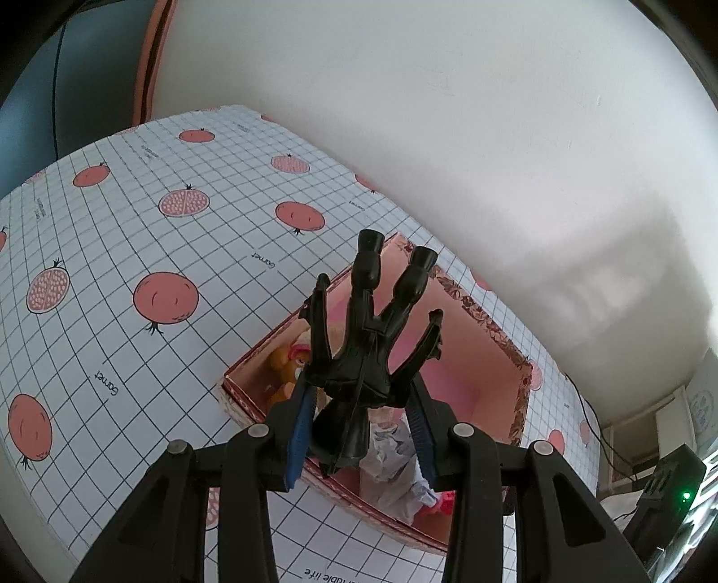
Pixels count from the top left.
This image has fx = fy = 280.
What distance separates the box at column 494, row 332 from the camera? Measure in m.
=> 0.279 m
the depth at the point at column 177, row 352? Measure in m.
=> 0.200 m
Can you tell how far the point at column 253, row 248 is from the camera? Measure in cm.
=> 29.5 cm
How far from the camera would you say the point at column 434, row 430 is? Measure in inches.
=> 3.1 in
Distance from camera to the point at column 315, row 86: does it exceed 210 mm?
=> yes
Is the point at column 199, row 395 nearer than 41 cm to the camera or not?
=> yes
